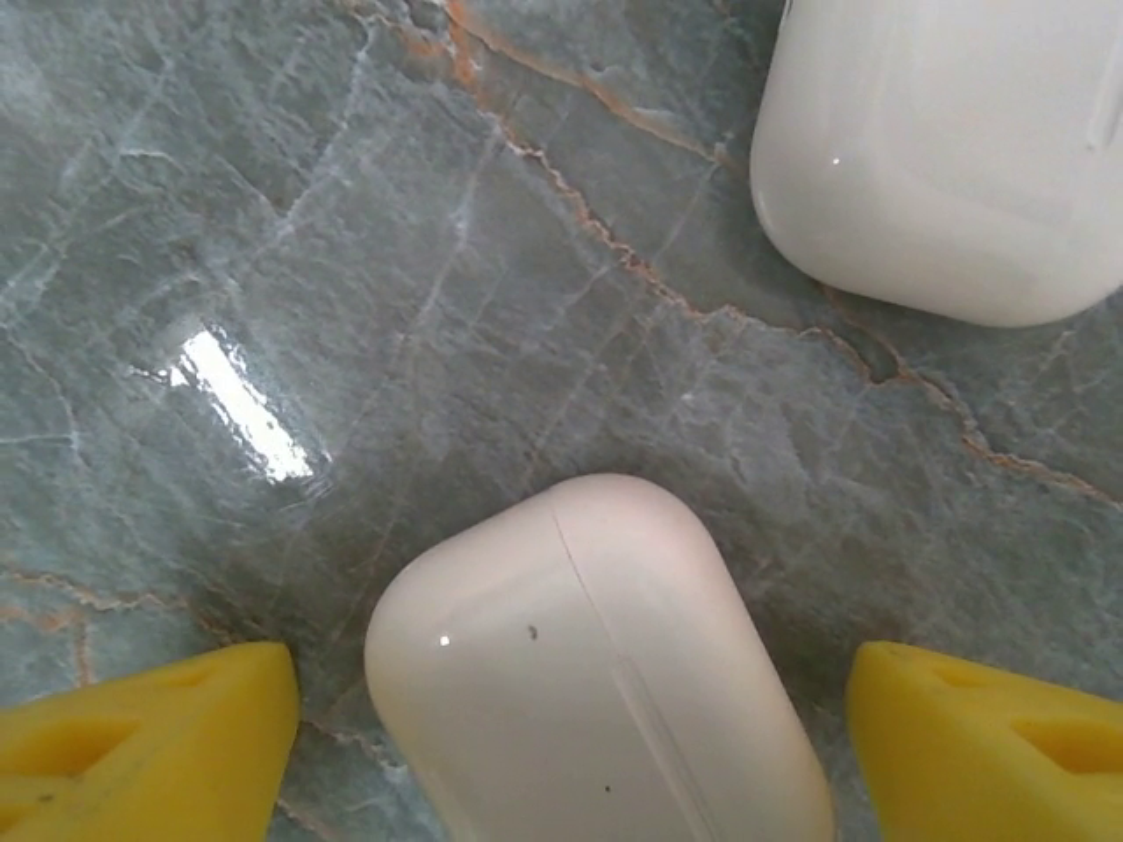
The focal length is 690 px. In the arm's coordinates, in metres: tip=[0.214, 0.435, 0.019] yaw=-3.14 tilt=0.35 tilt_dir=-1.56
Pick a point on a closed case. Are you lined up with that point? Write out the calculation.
Closed case: pixel (599, 667)
Going straight down, the gripper lands at: (571, 673)
Gap right in the picture: about 0.003 m
Gap up in the picture: about 0.011 m
Picture right, in the arm's axes = (cos(yaw), sin(yaw)) = (cos(-3.14), sin(-3.14)) = (-1.000, -0.002)
Picture up, in the arm's axes = (-sin(yaw), cos(yaw)) = (0.002, -1.000)
Move = gap right * picture right + gap up * picture up = 0.003 * (-1.000, -0.002) + 0.011 * (0.002, -1.000) = (-0.003, -0.011) m
Target = tip + move = (0.214, 0.435) + (-0.003, -0.011) = (0.211, 0.424) m
Distance to move = sqrt((-0.003)^2 + (-0.011)^2) = 0.011 m
Lined up (within 0.02 m)? 0.011 < 0.02, so yes
